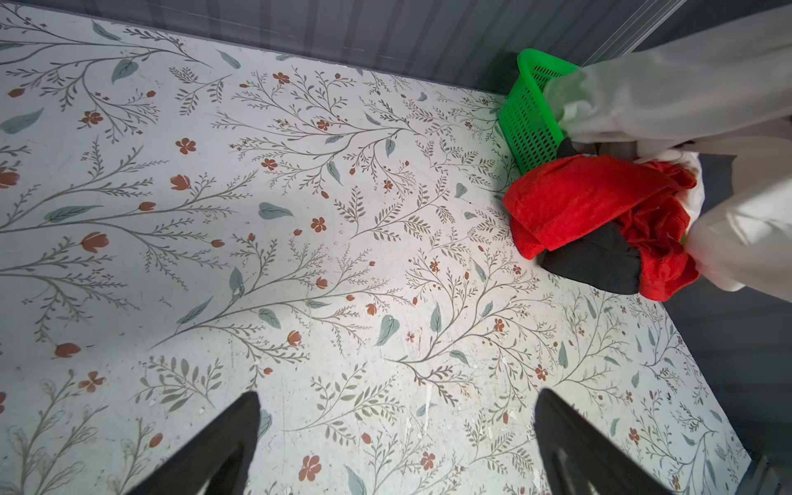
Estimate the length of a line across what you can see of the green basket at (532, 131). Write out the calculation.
Actual span ≈ 19.8 cm
Edge pixels: (518, 166), (553, 57)
Apparent span = sqrt((553 - 518)^2 + (166 - 57)^2) = 114 px
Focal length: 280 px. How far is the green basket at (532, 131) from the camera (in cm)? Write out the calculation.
Depth = focal length * actual span / apparent span = 280 * 19.8 / 114 = 48.6 cm
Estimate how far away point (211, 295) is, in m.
0.23
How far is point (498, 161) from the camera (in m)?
0.48
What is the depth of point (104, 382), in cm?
18.8
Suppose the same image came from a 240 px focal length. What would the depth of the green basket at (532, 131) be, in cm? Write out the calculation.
Depth = focal length * actual span / apparent span = 240 * 19.8 / 114 = 41.7 cm
